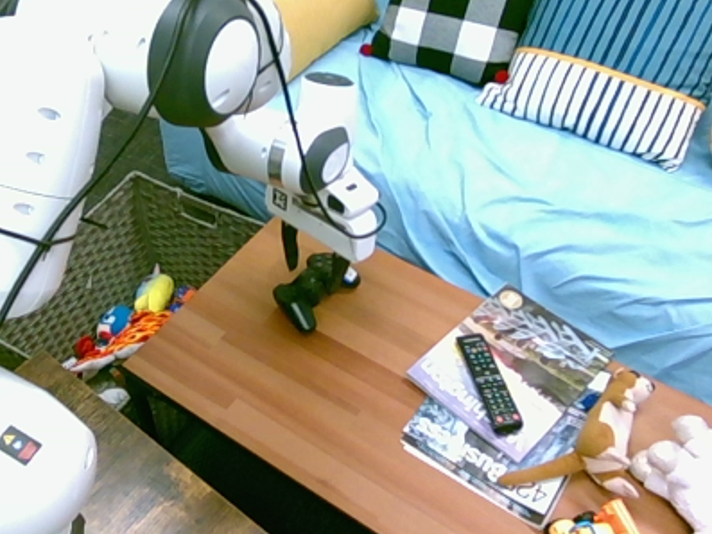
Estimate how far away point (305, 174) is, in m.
0.872
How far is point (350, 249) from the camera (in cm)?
101.4
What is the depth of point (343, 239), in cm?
101.7
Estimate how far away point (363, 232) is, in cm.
98.9
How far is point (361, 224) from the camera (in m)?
0.985
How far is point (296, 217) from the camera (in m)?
1.080
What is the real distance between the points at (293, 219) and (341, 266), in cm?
10.5
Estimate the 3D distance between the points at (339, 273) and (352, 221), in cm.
12.1
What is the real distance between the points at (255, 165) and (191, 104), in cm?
40.9
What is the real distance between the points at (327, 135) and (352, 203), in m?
0.127
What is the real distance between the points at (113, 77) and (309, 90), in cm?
44.2
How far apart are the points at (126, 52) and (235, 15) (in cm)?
8.1
